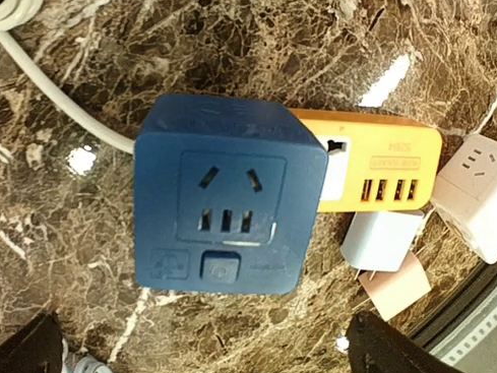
**For the quickest grab of the orange power strip at <382, 174>, should the gripper parked at the right or left edge of the picture be used?**
Right.

**First claim: the blue cube plug at <225, 202> is not nearer the camera than the orange power strip at <382, 174>. Second claim: the orange power strip at <382, 174> is not nearer the camera than the blue cube plug at <225, 202>. Which is accurate, the first claim or the second claim?**
The second claim.

**If you average the pixel positions of the pink charger at <395, 284> and the blue cube plug at <225, 202>, is the result to the left or right of the blue cube plug at <225, 202>?**
Right.

**If the aim is to nudge the pink charger at <395, 284> so it ends up further from the blue cube plug at <225, 202>, should the gripper contact the pink charger at <395, 284> on its left or right side from the camera's perspective?**
Left.

**If the arm picks up the orange power strip at <382, 174> and sets it down on the white cube adapter at <492, 197>, is its sideways motion in the image rightward?**
Yes.

**Someone says the blue cube plug at <225, 202> is farther from the camera than the pink charger at <395, 284>. Are they right?**
No.

